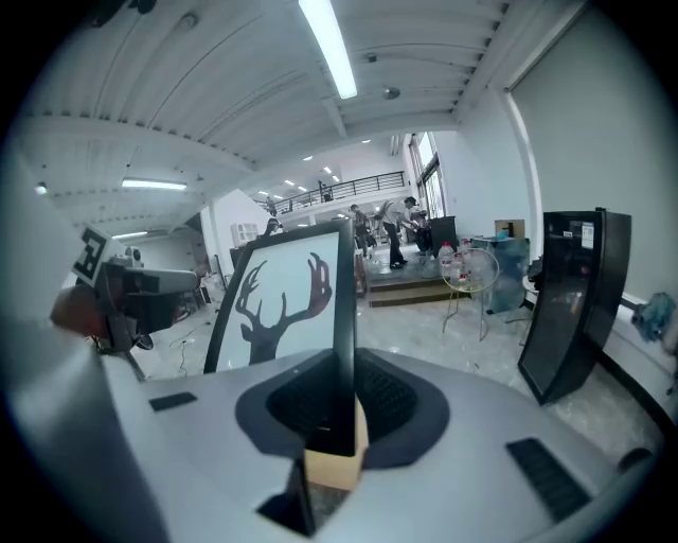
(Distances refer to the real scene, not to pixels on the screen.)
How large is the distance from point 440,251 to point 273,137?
3312 millimetres

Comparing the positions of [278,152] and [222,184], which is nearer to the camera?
[278,152]

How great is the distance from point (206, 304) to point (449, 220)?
6031 mm

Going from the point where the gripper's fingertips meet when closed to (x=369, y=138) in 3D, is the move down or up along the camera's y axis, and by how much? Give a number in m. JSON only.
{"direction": "up", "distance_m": 2.289}

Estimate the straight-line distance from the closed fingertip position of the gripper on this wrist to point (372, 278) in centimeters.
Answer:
281.7

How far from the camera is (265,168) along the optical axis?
2.648m

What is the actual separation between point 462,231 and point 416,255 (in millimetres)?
1399

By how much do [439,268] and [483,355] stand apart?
1626mm

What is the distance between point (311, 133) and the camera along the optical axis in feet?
7.234

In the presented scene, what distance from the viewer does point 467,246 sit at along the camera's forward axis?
2.095 m

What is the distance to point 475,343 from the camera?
1120 millimetres

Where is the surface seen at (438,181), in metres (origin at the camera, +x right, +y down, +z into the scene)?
(2.801, -2.642, 4.067)

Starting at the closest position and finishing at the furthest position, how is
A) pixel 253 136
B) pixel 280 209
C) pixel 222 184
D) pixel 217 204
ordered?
pixel 253 136, pixel 222 184, pixel 217 204, pixel 280 209

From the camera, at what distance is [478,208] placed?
6.884ft

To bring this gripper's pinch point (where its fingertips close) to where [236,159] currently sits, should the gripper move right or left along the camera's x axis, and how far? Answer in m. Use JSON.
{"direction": "left", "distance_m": 1.981}

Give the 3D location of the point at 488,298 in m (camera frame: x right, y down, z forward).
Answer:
(1.610, 0.329, 1.414)

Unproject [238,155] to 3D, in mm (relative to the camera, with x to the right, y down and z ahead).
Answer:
(-1947, -2085, 2224)

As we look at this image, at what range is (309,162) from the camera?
182.35 inches

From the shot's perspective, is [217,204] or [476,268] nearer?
[476,268]

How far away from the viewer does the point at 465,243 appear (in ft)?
7.156

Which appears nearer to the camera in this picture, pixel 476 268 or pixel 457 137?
pixel 476 268

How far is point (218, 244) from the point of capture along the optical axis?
330.0 centimetres

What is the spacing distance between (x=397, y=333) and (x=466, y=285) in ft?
4.010

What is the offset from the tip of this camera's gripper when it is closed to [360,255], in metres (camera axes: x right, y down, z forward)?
(0.252, -0.278, 2.399)

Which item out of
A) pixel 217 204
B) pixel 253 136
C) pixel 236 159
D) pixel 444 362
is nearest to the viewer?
pixel 444 362

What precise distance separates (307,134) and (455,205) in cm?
322.8

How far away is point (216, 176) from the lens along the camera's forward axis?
257.7 cm
